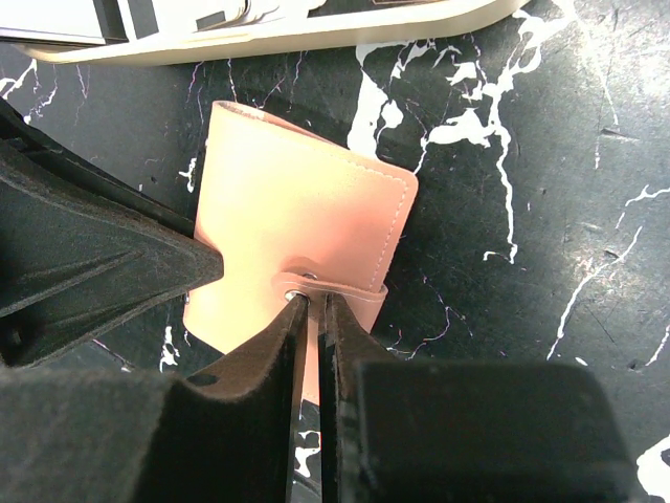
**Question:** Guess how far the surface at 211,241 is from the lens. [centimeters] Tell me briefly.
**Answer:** Approximately 16.4 cm.

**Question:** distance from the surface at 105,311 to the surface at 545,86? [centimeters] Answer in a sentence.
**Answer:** It's about 16.5 cm.

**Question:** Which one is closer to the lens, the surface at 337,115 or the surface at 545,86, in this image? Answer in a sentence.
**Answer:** The surface at 545,86 is nearer.

